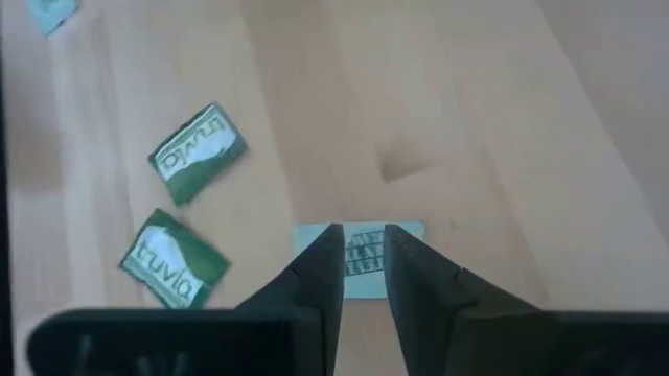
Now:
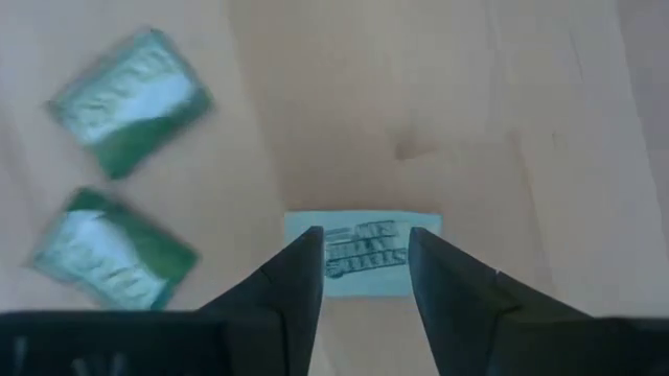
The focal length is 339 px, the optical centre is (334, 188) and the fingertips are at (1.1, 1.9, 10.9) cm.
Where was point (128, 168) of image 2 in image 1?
[188, 196]
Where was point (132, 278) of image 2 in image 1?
[181, 279]
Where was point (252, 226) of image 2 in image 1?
[271, 237]
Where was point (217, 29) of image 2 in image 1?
[255, 99]
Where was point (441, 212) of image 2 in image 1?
[424, 220]
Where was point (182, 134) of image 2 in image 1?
[226, 170]
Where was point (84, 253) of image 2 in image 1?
[151, 258]
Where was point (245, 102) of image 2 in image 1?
[270, 145]
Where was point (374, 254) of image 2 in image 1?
[365, 260]
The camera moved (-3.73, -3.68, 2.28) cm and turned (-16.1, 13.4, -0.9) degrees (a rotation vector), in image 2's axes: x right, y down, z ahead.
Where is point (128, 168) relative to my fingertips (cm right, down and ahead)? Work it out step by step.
In image 1: (188, 196)
Lens distortion: small
With the camera's turn undone = (188, 196) rotated by (16.1, -13.4, 0.9) degrees = (73, 89)
Disparity in y = 89 − 168 = -79 px
Pixels from centre = 89 − 188 = -99 px
Depth = (focal length × move down − pixels from centre × move ahead) ÷ disparity = (339 × (-3.68) − (-99) × 2.28) ÷ (-79) = (-1247.52 − (-225.72)) ÷ (-79) = -1021.8 ÷ (-79) = 12.9 cm
Right of the camera = (x − centre x) × depth ÷ focal length = (128 − 334) × 12.9 ÷ 339 = -7.8 cm
Down from the camera = (y − centre y) × depth ÷ focal length = (168 − 188) × 12.9 ÷ 339 = -0.8 cm
Offset = (right, down, depth) − fingertips = (-7.8, -0.8, 12.9) − (1.1, 1.9, 10.9) = (-8.9, -2.7, 2.0) cm
Between the fingers? no
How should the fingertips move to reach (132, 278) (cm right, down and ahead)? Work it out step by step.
In image 1: (181, 279)
Lens distortion: small
With the camera's turn undone = (181, 279) rotated by (16.1, -13.4, 0.9) degrees = (79, 184)
Disparity in y = 184 − 278 = -94 px
Pixels from centre = 184 − 188 = -4 px
Depth = (focal length × move down − pixels from centre × move ahead) ÷ disparity = (339 × (-3.68) − (-4) × 2.28) ÷ (-94) = (-1247.52 − (-9.12)) ÷ (-94) = -1238.4 ÷ (-94) = 13.2 cm
Right of the camera ≈ -8.0 cm
Down from the camera ≈ 3.6 cm
Offset = (right, down, depth) − fingertips = (-8.0, 3.6, 13.2) − (1.1, 1.9, 10.9) = (-9.1, 1.7, 2.3) cm
Between the fingers? no
